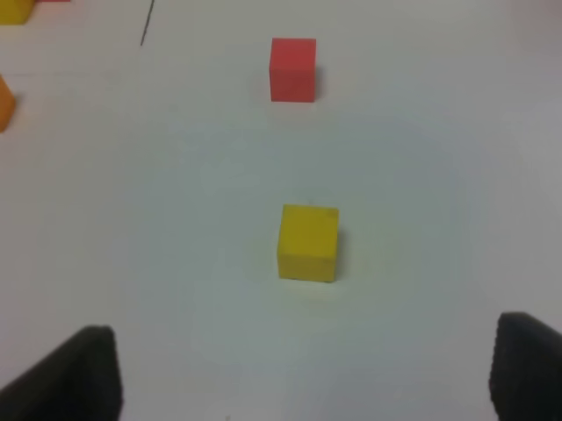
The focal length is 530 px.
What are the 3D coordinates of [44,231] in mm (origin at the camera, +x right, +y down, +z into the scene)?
(-186, 14, 424)

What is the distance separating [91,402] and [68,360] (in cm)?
1.1

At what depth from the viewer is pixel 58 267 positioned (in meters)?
0.404

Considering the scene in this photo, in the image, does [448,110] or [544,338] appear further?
[448,110]

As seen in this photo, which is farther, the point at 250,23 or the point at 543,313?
the point at 250,23

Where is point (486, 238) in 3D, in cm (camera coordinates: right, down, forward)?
(15.4, 1.8, 39.7)

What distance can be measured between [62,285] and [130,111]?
0.602ft

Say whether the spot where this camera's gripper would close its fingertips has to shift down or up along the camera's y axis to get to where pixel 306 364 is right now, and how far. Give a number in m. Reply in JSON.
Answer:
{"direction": "down", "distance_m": 0.069}

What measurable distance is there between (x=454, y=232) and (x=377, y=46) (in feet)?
0.743

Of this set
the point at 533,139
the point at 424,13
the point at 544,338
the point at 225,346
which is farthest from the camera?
the point at 424,13

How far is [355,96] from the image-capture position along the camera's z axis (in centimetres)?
49.4

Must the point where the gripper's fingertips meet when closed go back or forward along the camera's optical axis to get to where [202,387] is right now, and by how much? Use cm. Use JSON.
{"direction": "forward", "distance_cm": 22.5}

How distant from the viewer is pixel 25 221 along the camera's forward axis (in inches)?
16.94

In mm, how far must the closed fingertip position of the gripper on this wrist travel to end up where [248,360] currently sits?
245

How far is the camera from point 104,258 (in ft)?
1.334

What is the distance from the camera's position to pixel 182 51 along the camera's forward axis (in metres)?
0.548

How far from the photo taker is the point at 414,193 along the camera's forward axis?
0.426m

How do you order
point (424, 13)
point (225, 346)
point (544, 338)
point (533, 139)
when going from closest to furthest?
1. point (544, 338)
2. point (225, 346)
3. point (533, 139)
4. point (424, 13)

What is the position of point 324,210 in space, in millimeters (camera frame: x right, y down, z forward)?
(32, -3, 376)

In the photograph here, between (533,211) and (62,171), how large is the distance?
0.386m

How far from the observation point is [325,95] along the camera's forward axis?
49.8 centimetres

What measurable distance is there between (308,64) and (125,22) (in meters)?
0.238

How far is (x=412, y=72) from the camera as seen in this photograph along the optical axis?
1.667 ft

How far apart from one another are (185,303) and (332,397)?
121mm

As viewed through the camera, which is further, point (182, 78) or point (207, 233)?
point (182, 78)

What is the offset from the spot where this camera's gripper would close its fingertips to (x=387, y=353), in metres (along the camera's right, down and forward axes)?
(0.067, 0.061, 0.231)

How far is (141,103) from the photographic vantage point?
0.506 metres
